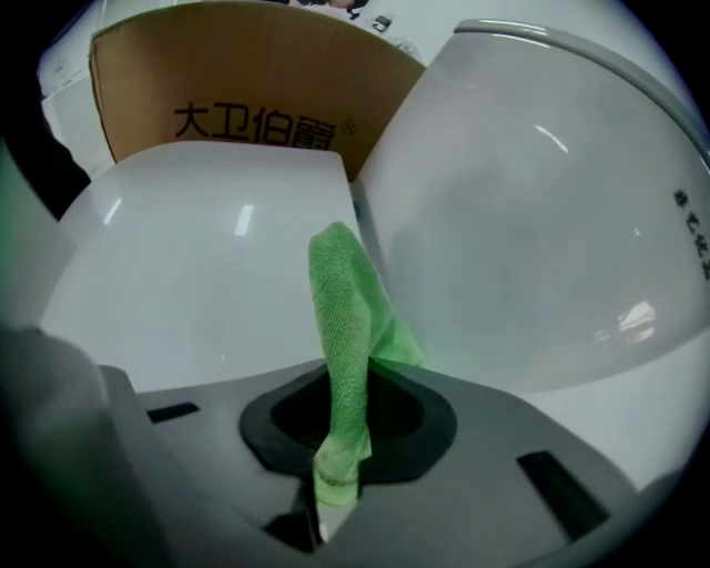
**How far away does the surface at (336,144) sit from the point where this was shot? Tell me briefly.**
Looks like 0.30 m.

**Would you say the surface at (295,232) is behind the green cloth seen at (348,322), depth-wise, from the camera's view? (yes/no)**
yes

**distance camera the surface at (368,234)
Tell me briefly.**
The surface at (368,234) sits about 0.22 m away.

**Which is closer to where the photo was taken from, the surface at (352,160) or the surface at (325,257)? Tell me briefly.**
The surface at (325,257) is the nearer one.

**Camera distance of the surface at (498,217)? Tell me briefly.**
0.09 m from the camera.

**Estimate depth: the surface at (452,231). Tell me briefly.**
About 0.12 m from the camera.

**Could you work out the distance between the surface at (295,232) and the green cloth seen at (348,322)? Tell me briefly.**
Somewhere around 0.10 m.

